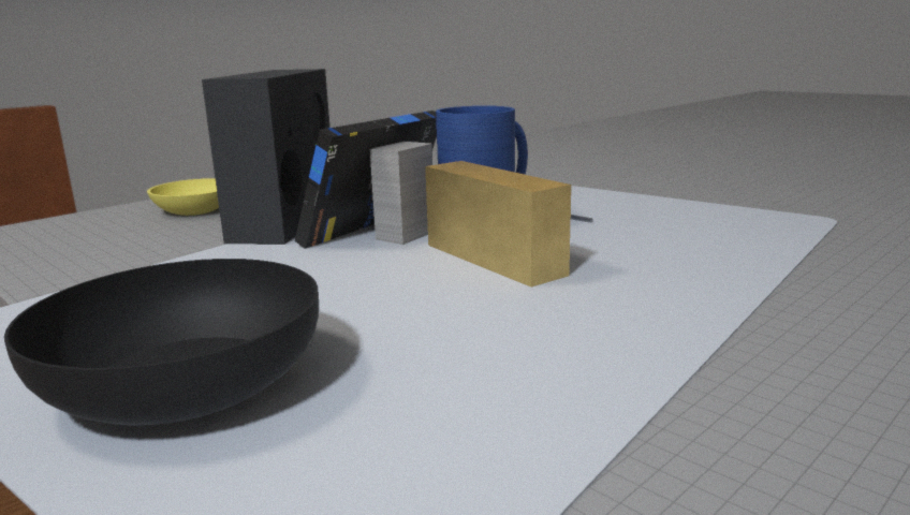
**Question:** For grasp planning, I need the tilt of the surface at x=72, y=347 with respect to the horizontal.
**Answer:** About 51 degrees.

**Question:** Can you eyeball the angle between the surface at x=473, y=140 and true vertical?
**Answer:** About 0 degrees.

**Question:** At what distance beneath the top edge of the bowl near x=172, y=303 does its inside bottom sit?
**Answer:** About 41 millimeters.

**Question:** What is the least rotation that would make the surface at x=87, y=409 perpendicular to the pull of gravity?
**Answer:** About 63 degrees.

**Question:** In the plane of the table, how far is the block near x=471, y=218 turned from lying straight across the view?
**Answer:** About 55 degrees.

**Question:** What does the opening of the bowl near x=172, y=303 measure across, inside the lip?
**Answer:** About 145 millimeters.

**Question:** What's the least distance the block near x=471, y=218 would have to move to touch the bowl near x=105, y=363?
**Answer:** About 165 millimeters.

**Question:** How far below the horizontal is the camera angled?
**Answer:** About 18 degrees.

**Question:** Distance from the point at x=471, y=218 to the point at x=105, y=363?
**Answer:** About 273 millimeters.

